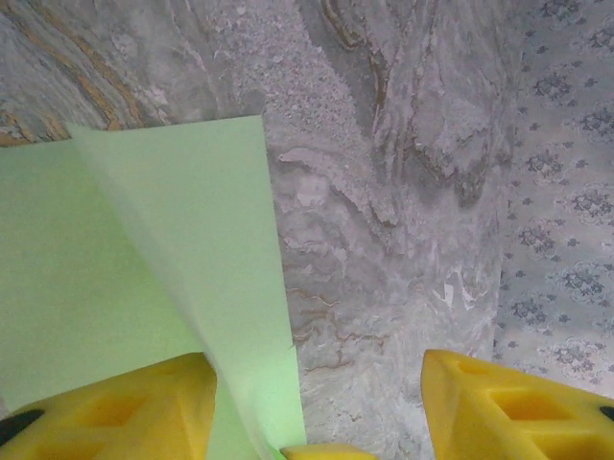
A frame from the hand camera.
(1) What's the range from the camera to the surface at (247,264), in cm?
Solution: That's 15.0 centimetres.
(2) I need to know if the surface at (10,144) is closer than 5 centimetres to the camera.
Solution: No
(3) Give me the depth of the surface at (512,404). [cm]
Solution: I'd say 7.1 centimetres.
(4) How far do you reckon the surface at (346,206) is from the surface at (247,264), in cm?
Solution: Best guess: 7.4 centimetres.
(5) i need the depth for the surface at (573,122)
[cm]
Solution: Approximately 54.0 centimetres.
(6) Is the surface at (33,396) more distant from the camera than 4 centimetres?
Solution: Yes
